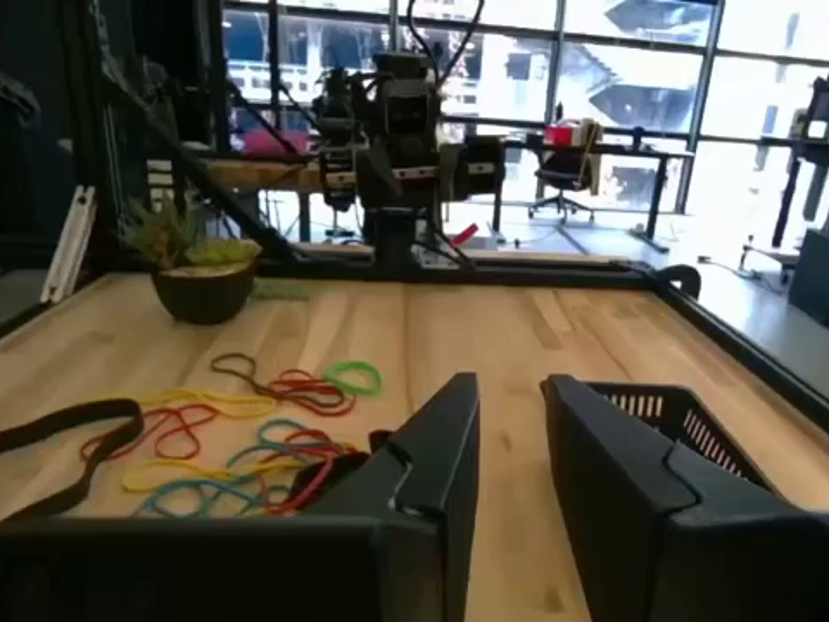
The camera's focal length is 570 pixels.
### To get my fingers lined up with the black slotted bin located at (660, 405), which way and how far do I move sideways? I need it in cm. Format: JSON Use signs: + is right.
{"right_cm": 12.6}

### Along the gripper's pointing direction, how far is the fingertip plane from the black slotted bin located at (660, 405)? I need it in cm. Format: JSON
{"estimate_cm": 26.3}

